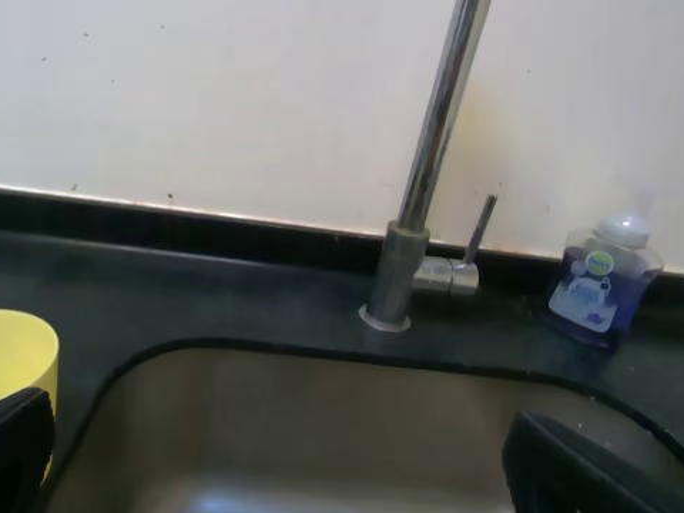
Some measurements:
Lateral shift needed to align the end effector with the faucet? No need to be exact. Tell me briefly.
Maybe 11 cm to the right.
Measured only along the gripper's pointing direction, how far away from the fingertips is the faucet? No need to be exact. Tell me briefly.
29 cm ahead.
